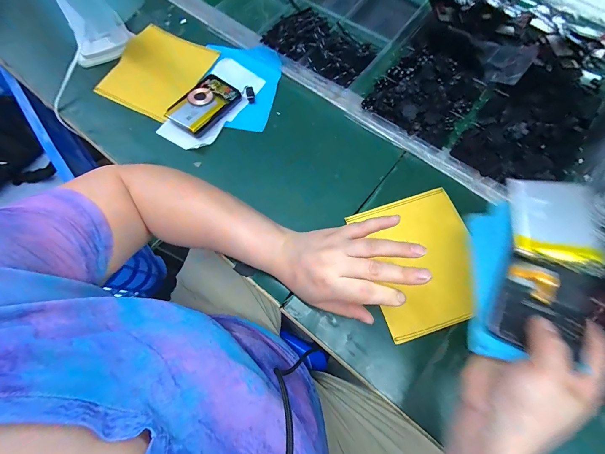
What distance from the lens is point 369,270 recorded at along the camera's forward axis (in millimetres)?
256

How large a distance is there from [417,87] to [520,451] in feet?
1.448

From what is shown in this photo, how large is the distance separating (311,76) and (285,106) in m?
0.067

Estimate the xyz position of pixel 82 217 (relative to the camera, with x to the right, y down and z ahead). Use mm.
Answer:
(-204, -9, 258)

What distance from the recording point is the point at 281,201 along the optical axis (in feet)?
1.592

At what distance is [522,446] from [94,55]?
2.483ft

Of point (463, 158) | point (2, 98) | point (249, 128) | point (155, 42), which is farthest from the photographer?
point (2, 98)

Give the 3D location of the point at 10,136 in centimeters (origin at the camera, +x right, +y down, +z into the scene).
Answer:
(-67.6, -21.1, 64.6)

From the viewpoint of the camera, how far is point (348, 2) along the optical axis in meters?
0.599

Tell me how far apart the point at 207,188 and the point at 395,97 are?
31.5 cm

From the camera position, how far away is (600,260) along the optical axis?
0.801 feet

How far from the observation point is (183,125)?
427 millimetres

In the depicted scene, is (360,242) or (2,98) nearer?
(360,242)

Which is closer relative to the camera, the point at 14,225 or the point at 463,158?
the point at 14,225

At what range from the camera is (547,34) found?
0.477 metres

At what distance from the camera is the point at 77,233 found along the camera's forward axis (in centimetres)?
25.0

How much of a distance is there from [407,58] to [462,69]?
0.089 meters

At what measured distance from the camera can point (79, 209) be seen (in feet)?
0.850

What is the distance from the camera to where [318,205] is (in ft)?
1.678

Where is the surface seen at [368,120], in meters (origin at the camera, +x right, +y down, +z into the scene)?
(0.105, -0.171, 0.448)

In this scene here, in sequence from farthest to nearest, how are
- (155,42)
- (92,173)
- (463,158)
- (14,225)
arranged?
(155,42)
(463,158)
(92,173)
(14,225)

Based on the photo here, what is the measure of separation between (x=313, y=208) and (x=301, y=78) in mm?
222
